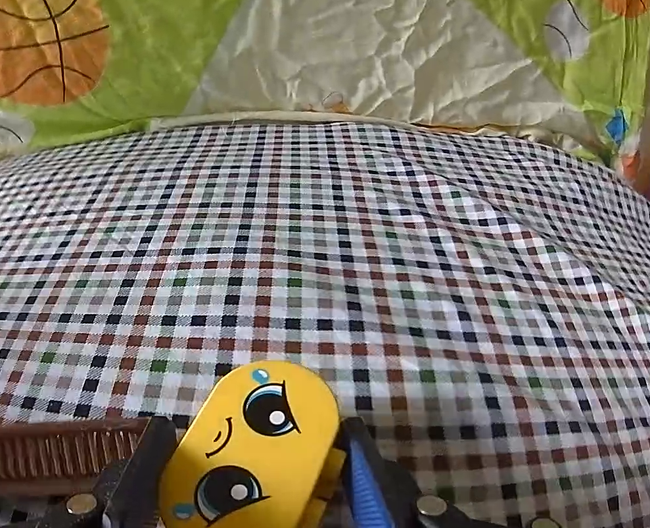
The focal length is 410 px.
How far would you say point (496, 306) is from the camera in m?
0.191

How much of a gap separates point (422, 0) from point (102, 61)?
0.862ft

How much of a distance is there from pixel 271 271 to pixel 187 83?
0.680 ft

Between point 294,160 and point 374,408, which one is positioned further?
point 294,160

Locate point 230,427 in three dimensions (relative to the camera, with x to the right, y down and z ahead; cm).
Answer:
(-2.4, 4.3, 9.7)

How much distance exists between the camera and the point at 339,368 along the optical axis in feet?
0.508

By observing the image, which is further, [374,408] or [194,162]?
[194,162]

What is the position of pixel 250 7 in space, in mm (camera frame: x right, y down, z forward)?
(-47, -202, 266)

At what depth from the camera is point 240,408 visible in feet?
0.335

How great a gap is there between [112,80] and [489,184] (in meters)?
0.307

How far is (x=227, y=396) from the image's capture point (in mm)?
105

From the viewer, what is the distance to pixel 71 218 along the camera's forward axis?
0.741 ft

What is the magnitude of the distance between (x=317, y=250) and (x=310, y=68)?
0.611ft

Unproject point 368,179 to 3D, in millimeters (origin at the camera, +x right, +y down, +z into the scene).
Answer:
(31, -58, 272)

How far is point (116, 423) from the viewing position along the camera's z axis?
0.368ft

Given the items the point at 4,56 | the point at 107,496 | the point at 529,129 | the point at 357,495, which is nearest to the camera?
the point at 107,496

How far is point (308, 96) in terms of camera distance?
33.1 cm

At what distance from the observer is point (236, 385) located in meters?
0.108

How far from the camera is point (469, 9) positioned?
0.932ft

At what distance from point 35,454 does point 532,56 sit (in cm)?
45.2

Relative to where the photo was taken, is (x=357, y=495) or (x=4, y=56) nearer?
(x=357, y=495)

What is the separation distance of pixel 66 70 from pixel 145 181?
13.5 centimetres

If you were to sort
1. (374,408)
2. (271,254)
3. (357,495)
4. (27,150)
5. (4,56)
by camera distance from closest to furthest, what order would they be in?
(357,495) < (374,408) < (271,254) < (4,56) < (27,150)
